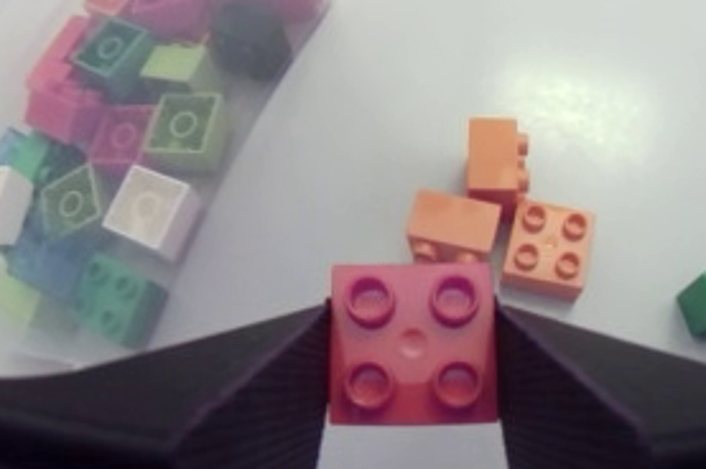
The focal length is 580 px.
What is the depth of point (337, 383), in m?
0.094
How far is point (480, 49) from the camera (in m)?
0.283
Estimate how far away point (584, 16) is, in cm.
28.8
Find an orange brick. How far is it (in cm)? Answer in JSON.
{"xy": [546, 258], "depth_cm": 21.0}
